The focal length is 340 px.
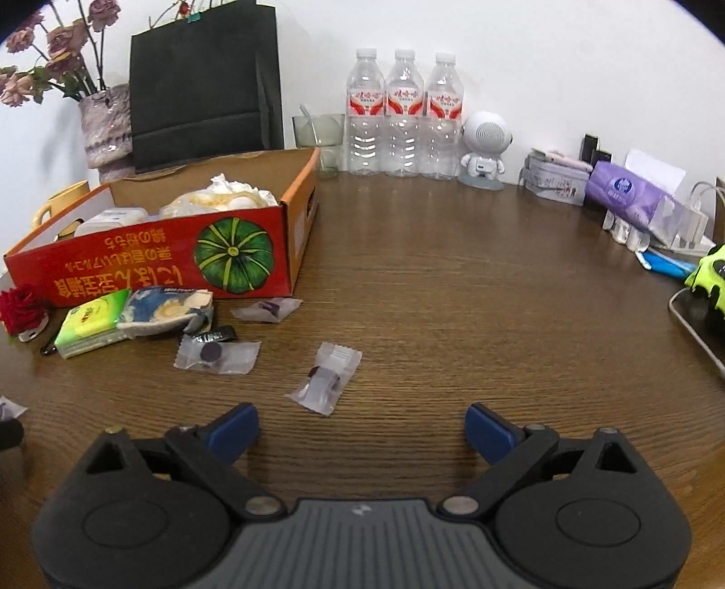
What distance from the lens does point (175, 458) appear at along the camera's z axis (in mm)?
72

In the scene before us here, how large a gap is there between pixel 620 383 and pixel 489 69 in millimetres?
551

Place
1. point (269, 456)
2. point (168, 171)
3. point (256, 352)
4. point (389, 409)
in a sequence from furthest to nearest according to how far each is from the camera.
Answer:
point (168, 171) > point (256, 352) > point (389, 409) > point (269, 456)

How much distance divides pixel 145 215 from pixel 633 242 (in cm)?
62.5

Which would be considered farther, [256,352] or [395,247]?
[395,247]

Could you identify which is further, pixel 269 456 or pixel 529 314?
pixel 529 314

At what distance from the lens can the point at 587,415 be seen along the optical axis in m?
0.16

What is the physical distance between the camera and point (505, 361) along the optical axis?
19.5cm

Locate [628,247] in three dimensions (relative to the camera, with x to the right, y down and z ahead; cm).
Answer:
(37.2, -11.1, 35.6)

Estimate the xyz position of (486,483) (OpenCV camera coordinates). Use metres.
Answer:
(0.026, 0.033, 0.063)

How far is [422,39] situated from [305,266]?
18.69 inches

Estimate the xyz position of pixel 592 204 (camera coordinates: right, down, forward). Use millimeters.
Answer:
(420, -224, 485)

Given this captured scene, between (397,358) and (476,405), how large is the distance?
74 mm

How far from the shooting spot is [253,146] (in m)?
0.44

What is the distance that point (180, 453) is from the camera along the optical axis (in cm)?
7.0

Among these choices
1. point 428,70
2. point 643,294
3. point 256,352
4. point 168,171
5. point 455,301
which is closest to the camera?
point 256,352

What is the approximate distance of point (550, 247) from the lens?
0.33 m

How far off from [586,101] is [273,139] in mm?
589

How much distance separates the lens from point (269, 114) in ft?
1.45

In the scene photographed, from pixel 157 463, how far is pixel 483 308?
0.730ft

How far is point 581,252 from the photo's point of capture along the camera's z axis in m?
0.33

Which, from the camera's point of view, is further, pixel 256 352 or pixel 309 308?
pixel 309 308

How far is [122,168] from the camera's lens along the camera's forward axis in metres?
0.46
